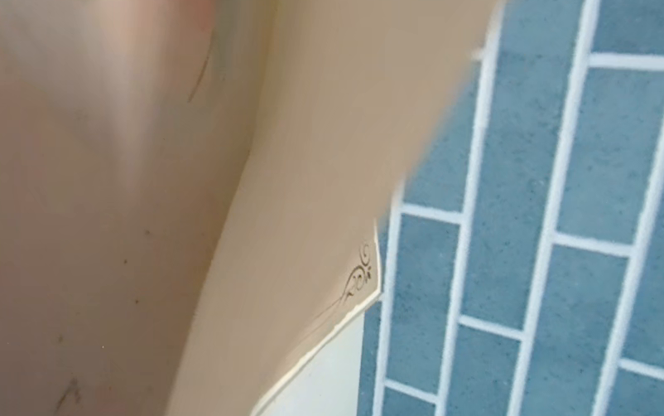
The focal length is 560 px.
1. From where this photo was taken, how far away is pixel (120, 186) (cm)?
about 10.5 cm
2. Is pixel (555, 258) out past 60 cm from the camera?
no
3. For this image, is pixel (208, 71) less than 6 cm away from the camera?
no
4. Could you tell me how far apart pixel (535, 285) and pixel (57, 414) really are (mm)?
about 314 mm
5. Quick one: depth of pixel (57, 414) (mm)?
about 97 mm
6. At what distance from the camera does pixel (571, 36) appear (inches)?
about 12.5 in
